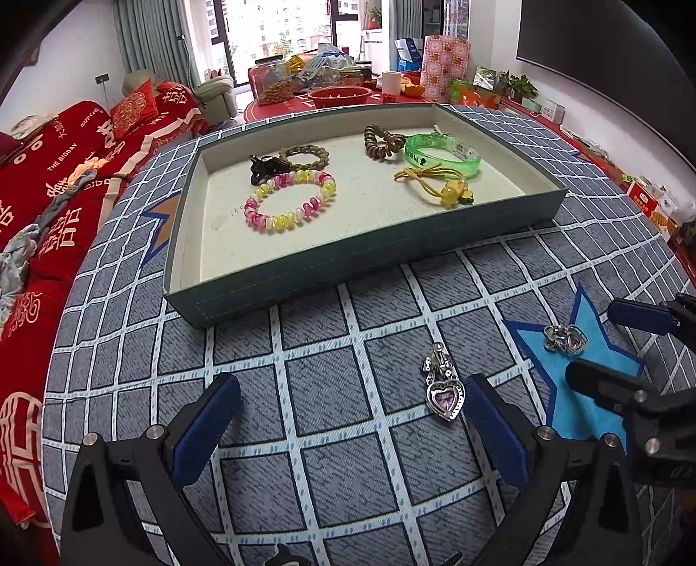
the camera and the grey-green tray @ (x=357, y=261) less than 31 cm apart? Reply YES or NO.
YES.
Guess how far the silver heart pendant @ (x=444, y=388) is from the lens. (in cm) Round it. Reply in plain English.
That's 11 cm.
i need the depth for the grey checked cloth @ (x=331, y=470)
(in cm) Round it. Reply in plain English.
10 cm.
